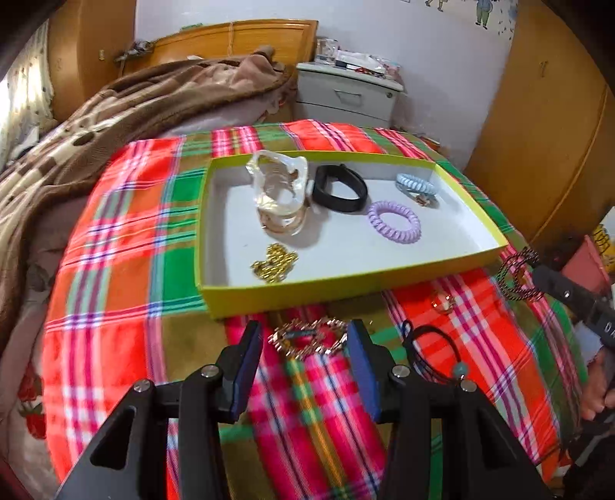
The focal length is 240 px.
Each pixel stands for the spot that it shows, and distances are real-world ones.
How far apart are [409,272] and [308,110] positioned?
889 millimetres

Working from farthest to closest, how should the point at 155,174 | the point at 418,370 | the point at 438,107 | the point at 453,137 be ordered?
the point at 453,137 → the point at 438,107 → the point at 155,174 → the point at 418,370

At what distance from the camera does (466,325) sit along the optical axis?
155 mm

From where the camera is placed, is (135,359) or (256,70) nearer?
(135,359)

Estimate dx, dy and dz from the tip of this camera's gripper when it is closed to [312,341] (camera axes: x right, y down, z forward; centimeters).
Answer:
(0.5, 1.2, 0.8)

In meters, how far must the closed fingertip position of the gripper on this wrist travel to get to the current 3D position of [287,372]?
0.029

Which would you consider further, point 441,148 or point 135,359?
point 441,148

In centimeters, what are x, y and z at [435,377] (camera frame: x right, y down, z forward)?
(8.8, 7.5, 12.7)

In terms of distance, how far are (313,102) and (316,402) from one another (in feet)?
3.133

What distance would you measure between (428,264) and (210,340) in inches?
5.85

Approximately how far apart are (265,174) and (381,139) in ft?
0.915

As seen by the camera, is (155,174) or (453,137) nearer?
(155,174)

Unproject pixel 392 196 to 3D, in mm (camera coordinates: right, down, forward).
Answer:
(98, -75, 242)

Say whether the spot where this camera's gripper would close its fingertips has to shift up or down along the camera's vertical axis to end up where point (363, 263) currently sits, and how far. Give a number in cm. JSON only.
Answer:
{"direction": "up", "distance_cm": 3.6}

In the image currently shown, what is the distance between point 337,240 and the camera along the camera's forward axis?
188mm

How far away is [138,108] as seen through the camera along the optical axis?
13.02 inches

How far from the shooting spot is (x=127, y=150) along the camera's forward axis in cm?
25.3

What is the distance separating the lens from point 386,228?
0.195 meters

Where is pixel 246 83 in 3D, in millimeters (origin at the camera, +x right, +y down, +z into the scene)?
(-189, -595, 593)

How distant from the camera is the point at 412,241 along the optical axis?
0.656ft

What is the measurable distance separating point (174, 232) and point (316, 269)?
12.3 cm

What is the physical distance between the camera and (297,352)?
0.133m

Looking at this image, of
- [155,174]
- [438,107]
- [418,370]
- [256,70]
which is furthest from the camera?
[438,107]

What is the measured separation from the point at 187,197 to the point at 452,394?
0.817ft

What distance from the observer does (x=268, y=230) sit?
0.176m

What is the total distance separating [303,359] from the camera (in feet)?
0.432

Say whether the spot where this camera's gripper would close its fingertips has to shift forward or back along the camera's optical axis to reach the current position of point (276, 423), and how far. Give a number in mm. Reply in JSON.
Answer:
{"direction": "back", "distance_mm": 24}
